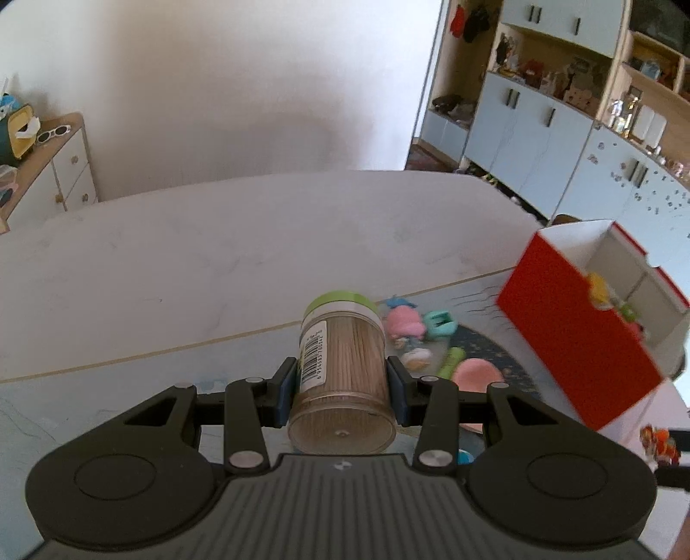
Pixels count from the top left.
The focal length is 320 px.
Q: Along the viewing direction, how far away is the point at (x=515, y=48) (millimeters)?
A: Roughly 1657 mm
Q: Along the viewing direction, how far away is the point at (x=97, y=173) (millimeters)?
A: Roughly 797 mm
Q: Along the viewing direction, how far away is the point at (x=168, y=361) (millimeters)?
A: Roughly 241 mm
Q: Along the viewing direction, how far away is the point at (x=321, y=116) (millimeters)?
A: Roughly 1022 mm
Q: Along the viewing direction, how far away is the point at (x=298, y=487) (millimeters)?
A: Roughly 52 mm
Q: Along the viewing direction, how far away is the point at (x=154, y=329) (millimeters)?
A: Roughly 260 mm
